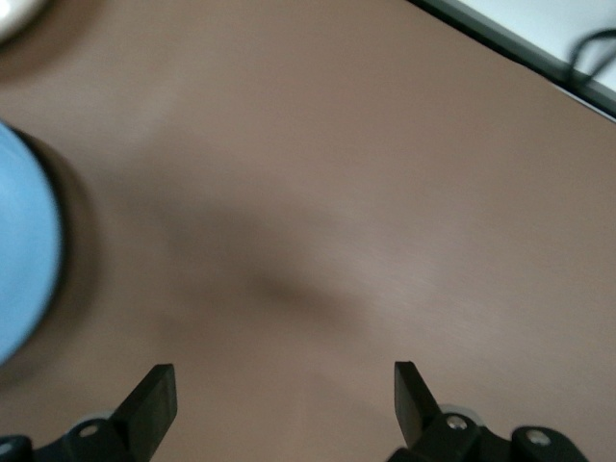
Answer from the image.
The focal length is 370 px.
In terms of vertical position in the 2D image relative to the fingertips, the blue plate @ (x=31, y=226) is further up.
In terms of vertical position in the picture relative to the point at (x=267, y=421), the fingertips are further up.
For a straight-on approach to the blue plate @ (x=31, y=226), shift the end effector 0.18 m to the left and 0.05 m up.
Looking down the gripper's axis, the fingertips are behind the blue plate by 0.10 m.
